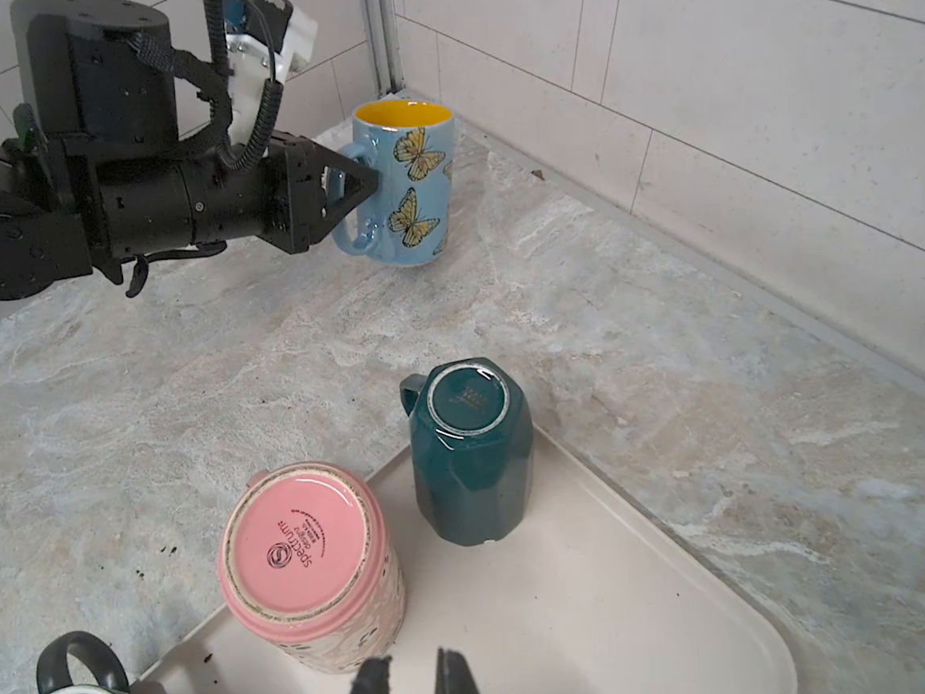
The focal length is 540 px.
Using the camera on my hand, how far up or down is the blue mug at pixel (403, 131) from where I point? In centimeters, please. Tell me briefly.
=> 6.1 cm up in the tool frame.
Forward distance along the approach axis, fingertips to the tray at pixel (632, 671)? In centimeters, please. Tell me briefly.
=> Around 15.2 cm to go.
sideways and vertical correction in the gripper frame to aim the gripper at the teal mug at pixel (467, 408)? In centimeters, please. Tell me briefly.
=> You'd move 3.6 cm right and 6.4 cm down.
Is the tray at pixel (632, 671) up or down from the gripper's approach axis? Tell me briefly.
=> Move down.
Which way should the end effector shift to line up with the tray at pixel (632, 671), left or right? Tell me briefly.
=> Right, no doubt.
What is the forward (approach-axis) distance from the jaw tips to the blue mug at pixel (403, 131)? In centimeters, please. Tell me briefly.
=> 39.2 cm in the pointing direction.
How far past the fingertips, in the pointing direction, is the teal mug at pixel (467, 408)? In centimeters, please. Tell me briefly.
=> Estimated 20.5 cm.
